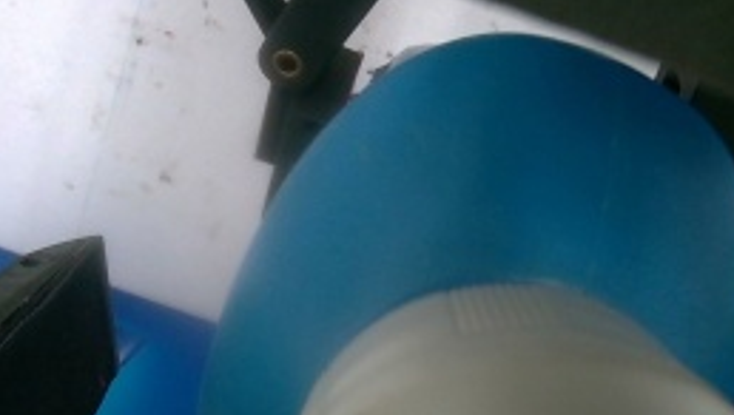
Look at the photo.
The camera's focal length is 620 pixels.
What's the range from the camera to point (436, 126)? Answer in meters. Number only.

0.072

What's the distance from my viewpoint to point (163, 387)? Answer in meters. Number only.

0.285

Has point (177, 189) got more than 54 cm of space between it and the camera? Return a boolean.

false

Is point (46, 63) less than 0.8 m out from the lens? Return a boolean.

true

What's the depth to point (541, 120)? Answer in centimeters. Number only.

7.2

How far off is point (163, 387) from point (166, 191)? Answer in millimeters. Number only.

118

